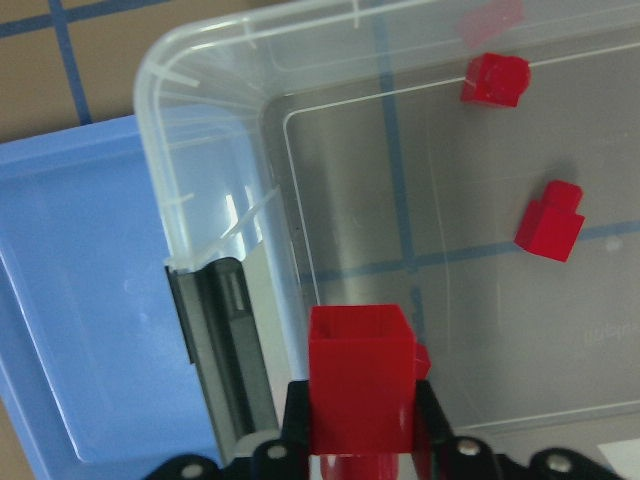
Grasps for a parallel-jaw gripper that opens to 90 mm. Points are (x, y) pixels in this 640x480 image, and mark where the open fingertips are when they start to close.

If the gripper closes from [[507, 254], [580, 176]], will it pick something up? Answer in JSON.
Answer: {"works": true}

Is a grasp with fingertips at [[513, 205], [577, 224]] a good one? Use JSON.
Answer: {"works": true}

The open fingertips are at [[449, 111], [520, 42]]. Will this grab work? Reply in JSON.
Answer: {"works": true}

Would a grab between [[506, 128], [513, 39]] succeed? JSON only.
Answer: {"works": true}

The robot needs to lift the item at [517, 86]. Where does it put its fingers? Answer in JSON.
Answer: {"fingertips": [[484, 115], [499, 49]]}

